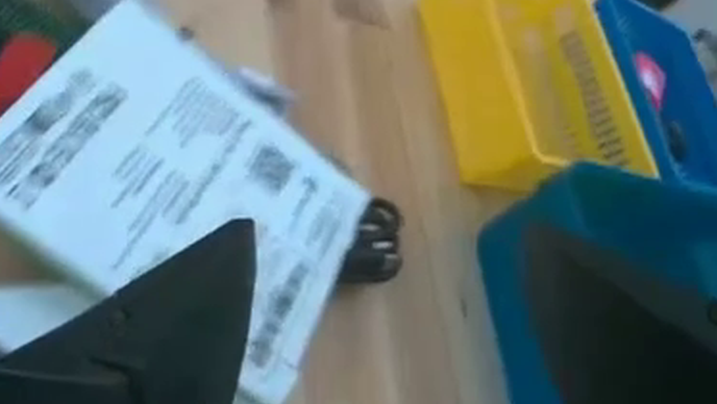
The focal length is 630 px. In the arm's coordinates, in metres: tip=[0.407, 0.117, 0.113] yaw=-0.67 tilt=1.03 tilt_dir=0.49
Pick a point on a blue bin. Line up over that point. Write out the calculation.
Blue bin: at (716, 239)
Where the gripper would land: (137, 363)
Error right in the image ≈ 0.386 m
Error up in the image ≈ 0.125 m
Image right, in the arm's axes = (cos(yaw), sin(yaw)) = (cos(-0.67), sin(-0.67)) = (0.784, -0.621)
Image up, in the arm's axes = (-sin(yaw), cos(yaw)) = (0.621, 0.784)
Move = error right × image right + error up × image up = 0.386 × (0.784, -0.621) + 0.125 × (0.621, 0.784) = (0.380, -0.142) m
Target = tip + move = (0.407, 0.117) + (0.380, -0.142) = (0.787, -0.025) m
Distance to move = √(0.380² + (-0.142)²) = 0.406 m
Lined up to begin with (within 0.02 m)? 0.406 ≥ 0.02, so no
